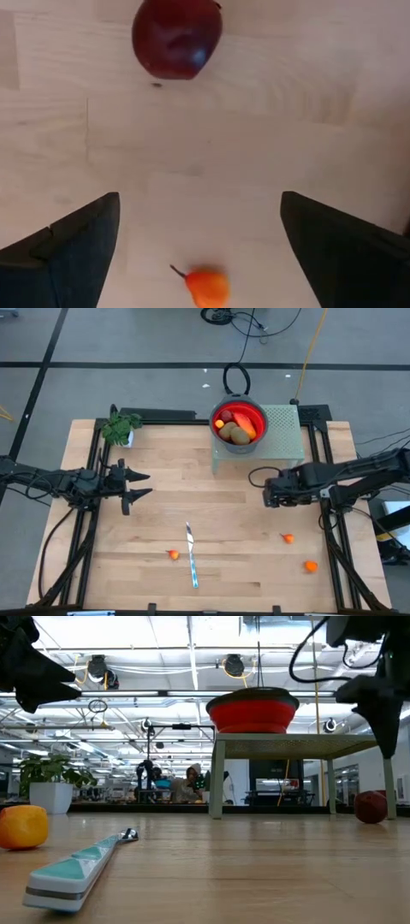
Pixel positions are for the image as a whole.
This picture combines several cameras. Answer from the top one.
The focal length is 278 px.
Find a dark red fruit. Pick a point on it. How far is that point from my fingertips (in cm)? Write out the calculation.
Where the fingertips would meet: at (199, 202), depth ~ 10.9 cm
Dark red fruit: at (178, 38), depth ~ 13.7 cm
Forward = object depth - fingertip depth = 13.7 - 10.9 = 2.8 cm
Right of the fingertips ~ -0.8 cm
Down from the fingertips ~ -7.7 cm
Total distance = sqrt(forward**2 + right**2 + down**2) = sqrt(2.8**2 + (-0.8)**2 + (-7.7)**2) = 8.2 cm
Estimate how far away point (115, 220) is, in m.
0.10
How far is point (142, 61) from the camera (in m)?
0.15
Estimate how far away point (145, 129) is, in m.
0.19
